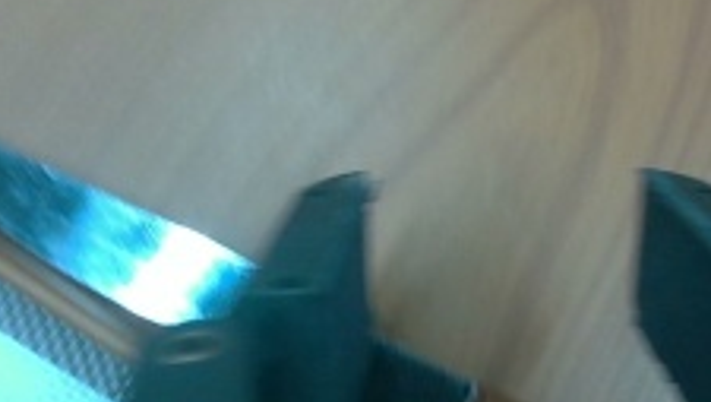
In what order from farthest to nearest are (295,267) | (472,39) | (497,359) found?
1. (472,39)
2. (497,359)
3. (295,267)

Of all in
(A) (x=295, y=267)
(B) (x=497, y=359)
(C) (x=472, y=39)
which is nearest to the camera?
(A) (x=295, y=267)

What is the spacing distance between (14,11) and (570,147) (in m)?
0.113

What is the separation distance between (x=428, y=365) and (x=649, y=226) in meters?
0.049

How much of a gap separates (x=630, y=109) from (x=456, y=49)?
3.9 centimetres

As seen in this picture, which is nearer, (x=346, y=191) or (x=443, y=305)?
(x=346, y=191)

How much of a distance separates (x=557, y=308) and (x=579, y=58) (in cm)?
5.4

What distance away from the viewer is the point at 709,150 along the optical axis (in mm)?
134

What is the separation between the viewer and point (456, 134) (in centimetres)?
13.5

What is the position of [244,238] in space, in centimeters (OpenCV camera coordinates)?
(-1.9, 0.7, 12.8)

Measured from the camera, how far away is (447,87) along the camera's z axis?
0.138 m

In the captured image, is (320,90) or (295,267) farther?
(320,90)

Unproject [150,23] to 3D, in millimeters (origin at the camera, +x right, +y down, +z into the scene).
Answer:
(-40, -35, 142)

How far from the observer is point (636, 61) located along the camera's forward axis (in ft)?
0.461

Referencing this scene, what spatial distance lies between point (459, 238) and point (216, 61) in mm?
59

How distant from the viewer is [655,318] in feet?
0.289

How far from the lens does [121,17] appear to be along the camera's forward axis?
142 millimetres

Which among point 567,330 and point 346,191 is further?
point 567,330

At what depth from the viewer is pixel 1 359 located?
12.4 cm

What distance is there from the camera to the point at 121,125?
135 millimetres

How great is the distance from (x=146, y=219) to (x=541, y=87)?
8.1 cm

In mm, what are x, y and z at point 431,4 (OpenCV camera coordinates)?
(16, -42, 144)

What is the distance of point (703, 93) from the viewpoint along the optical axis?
0.138 metres
